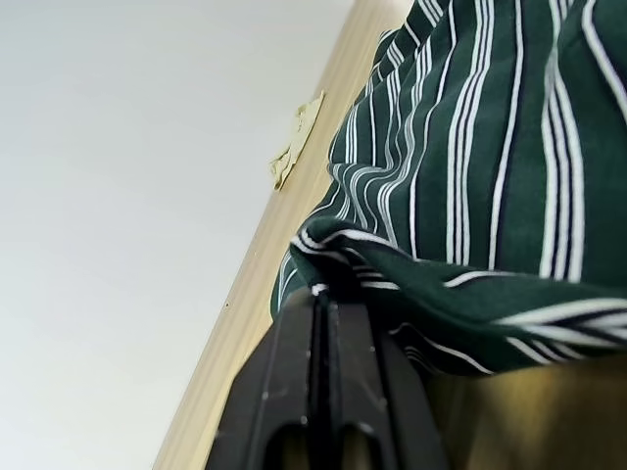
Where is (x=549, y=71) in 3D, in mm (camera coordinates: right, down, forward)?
(72, -57, 92)

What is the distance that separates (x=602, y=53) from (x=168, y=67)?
2.418 feet

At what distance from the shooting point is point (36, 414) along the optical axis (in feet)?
1.676

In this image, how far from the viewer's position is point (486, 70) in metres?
0.129

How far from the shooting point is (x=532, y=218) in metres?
0.078

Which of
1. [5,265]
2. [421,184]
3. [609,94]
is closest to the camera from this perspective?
[609,94]

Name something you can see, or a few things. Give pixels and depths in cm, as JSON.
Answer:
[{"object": "T-shirt", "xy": [469, 197], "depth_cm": 9.4}]

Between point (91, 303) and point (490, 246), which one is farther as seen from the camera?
point (91, 303)

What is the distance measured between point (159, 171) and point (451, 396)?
2.201 ft

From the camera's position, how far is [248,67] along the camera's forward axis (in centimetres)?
66.9

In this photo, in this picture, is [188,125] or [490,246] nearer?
[490,246]

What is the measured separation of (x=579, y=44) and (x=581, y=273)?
6.7cm

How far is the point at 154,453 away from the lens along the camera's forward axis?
597 millimetres

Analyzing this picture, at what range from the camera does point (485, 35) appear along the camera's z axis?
14.8 centimetres

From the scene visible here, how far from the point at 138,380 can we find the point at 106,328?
121 mm

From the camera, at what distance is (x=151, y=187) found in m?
0.607

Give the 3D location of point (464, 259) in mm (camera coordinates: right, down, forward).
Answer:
(43, 2, 88)

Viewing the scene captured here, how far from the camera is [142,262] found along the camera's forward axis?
0.596 meters
